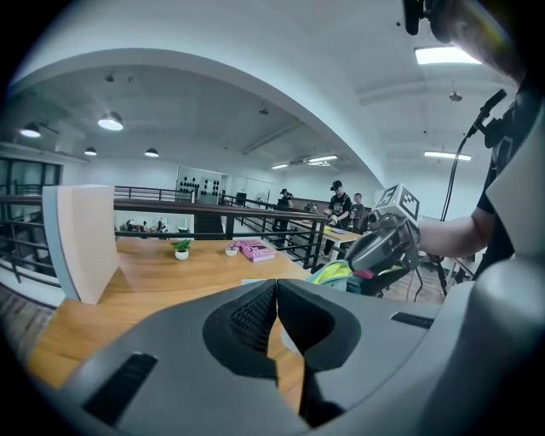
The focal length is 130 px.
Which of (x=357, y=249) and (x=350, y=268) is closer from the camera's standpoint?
(x=350, y=268)

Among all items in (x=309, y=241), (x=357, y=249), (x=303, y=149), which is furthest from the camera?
(x=303, y=149)

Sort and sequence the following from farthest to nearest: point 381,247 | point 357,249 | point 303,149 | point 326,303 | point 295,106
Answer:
1. point 303,149
2. point 295,106
3. point 357,249
4. point 381,247
5. point 326,303

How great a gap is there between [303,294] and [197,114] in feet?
15.619

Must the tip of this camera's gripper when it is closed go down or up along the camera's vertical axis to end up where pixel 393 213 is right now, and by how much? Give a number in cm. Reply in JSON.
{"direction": "up", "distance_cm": 5.9}

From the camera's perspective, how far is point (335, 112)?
4.683 feet

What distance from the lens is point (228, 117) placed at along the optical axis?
3181mm

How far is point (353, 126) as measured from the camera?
177.0cm

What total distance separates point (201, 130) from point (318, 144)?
4.324 meters

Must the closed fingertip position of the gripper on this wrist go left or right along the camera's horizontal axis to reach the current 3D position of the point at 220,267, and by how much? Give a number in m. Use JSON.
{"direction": "left", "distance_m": 0.253}

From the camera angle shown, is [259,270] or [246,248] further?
[246,248]

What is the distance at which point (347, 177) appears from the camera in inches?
179.60

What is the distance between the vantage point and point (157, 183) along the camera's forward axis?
420.8 cm

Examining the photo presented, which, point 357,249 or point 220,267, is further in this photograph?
point 220,267

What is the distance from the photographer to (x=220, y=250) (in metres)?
0.712

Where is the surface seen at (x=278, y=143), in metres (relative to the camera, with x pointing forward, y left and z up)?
(4.554, -0.197, 2.805)

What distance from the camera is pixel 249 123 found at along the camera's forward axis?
3478 millimetres

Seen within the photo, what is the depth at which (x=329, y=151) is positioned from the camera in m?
4.246

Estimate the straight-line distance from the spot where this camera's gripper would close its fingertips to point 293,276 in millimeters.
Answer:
535

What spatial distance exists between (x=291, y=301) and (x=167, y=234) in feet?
3.307

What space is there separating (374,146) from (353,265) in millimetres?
3643

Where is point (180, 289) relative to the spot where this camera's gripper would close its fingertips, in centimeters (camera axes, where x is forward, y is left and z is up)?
(24.0, 32.5, -19.6)

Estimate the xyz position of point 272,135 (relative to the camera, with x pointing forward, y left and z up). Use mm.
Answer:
(3942, 28, 2732)

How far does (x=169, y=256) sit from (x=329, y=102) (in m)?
2.295

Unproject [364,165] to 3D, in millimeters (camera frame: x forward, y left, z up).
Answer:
(2293, -1930, 1078)

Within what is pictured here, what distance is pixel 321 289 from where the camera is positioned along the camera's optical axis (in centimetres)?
8.0

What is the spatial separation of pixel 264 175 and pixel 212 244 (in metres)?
5.611
